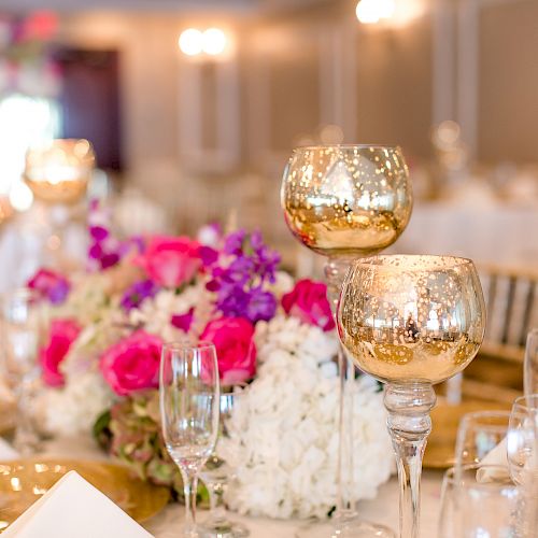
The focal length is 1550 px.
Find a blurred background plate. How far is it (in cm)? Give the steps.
Position in the image: (450, 429)
Opposite edges: (423, 466), (476, 400)
Size in the image = sqrt((476 - 423)^2 + (466 - 400)^2) = 85 px
True size ≈ 10.2 cm
Depth = focal length * true size / size in the image = 1550 * 10.2 / 85 = 186.0 cm
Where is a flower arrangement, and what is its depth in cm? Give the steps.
Position in the image: (245, 347)
Opposite edges: (39, 272), (391, 463)
Size in the image = sqrt((391 - 39)^2 + (463 - 272)^2) = 400 px
True size ≈ 44.7 cm
Depth = focal length * true size / size in the image = 1550 * 44.7 / 400 = 173.2 cm
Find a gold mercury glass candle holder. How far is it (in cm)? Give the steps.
Position in the image: (59, 194)
Opposite edges: (55, 267), (61, 139)
Size in the image = sqrt((61 - 55)^2 + (267 - 139)^2) = 128 px
True size ≈ 23.1 cm
Depth = focal length * true size / size in the image = 1550 * 23.1 / 128 = 279.7 cm
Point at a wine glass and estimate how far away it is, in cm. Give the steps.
Position in the image: (483, 439)
Opposite edges: (473, 463), (493, 411)
Size in the image = sqrt((493 - 473)^2 + (463 - 411)^2) = 56 px
True size ≈ 5.5 cm
Depth = focal length * true size / size in the image = 1550 * 5.5 / 56 = 152.2 cm
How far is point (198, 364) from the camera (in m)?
1.513
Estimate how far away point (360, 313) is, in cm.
138.5
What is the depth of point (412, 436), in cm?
140.1
